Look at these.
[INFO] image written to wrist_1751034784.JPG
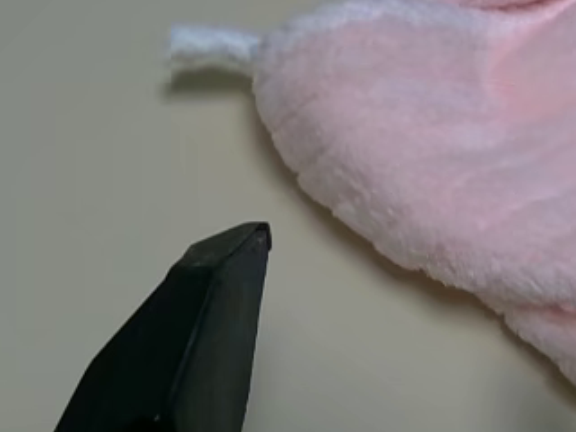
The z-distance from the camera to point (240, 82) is 245 millimeters.
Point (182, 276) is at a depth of 97 millimeters.
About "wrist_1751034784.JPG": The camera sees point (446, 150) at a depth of 206 millimeters.
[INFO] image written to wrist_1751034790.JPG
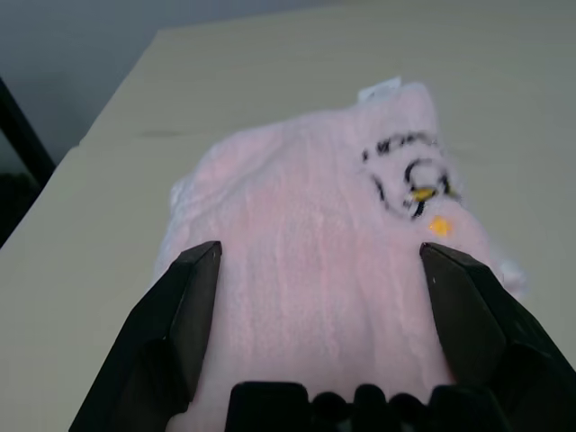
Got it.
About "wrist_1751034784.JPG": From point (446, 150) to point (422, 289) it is 43 millimeters.
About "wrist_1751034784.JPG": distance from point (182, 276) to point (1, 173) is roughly 161 millimeters
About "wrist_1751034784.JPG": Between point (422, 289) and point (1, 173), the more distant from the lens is point (1, 173).
